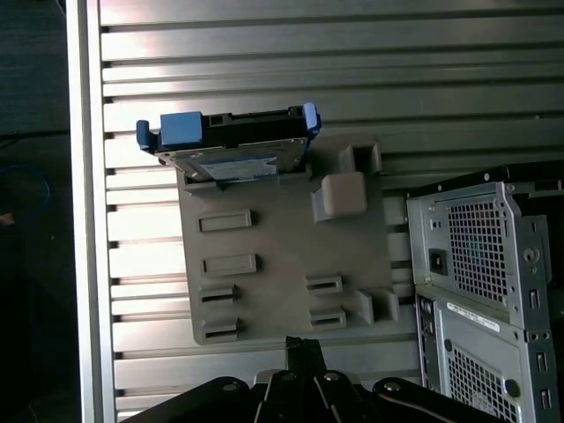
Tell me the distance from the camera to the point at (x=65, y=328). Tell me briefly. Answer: The depth is 47.0 inches.
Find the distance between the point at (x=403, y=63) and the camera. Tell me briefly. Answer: It's about 15.3 inches away.
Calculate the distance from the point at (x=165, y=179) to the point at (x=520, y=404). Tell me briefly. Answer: About 14.1 inches apart.
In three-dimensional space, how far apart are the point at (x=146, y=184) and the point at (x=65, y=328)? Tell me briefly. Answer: About 43.2 inches, straight-line.
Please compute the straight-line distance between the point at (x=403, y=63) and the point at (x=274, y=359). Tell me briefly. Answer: Straight line: 14.1 inches.
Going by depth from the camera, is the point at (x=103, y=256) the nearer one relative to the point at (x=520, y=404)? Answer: no
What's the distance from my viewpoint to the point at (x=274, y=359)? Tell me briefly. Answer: Looks like 14.7 inches.
